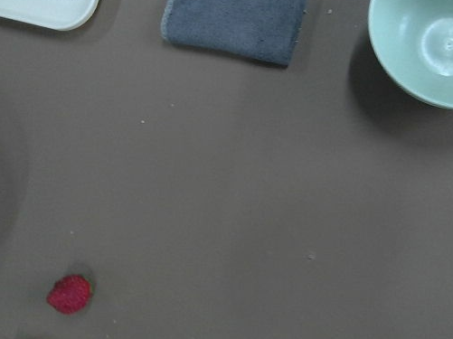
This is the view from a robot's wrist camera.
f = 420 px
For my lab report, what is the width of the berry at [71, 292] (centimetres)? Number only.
3.2
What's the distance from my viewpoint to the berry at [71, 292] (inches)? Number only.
13.7
